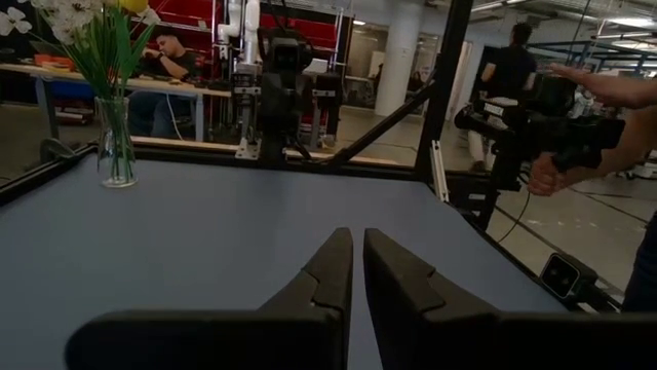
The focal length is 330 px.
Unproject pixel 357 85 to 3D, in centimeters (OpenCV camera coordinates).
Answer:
(42.1, -158.8, 515.2)

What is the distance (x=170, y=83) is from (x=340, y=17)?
8.824ft

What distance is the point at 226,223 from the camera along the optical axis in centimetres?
49.6

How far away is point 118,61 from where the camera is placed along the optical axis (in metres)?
0.487

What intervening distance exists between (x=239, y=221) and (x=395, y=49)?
5.141m

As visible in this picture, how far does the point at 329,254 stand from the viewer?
84 mm

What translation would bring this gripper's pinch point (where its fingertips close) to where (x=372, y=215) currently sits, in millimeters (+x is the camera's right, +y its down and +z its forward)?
(64, 29, 486)

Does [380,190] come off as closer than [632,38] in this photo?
Yes

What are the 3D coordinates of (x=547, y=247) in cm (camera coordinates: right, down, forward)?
(169.0, 45.8, 256.4)

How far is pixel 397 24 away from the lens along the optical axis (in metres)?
4.945

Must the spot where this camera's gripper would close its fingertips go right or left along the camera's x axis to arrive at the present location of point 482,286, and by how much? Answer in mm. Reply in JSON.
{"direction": "right", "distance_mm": 189}

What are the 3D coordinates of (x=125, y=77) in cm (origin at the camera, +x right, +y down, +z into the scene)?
(-31.7, -17.1, 51.0)

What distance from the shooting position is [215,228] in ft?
1.568

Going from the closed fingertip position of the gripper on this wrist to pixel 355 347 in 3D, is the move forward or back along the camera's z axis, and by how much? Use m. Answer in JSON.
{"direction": "forward", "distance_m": 0.198}

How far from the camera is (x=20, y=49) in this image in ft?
9.090

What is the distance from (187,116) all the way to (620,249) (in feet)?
12.600

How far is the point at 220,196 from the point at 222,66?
2.523m

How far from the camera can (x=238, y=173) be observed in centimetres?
70.3

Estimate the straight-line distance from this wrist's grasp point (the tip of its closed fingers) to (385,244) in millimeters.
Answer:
19

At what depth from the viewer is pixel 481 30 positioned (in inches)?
197.66

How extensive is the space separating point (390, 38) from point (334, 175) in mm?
4864

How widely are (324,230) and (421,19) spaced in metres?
5.348

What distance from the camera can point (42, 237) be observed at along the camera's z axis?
39.9cm

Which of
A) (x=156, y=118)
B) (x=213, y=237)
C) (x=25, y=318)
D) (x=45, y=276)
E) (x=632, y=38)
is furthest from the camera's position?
(x=632, y=38)

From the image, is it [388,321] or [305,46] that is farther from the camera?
[305,46]

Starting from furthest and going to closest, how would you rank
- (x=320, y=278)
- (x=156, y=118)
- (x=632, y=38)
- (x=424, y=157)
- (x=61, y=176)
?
(x=632, y=38), (x=156, y=118), (x=424, y=157), (x=61, y=176), (x=320, y=278)

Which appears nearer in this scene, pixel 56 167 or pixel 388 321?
pixel 388 321
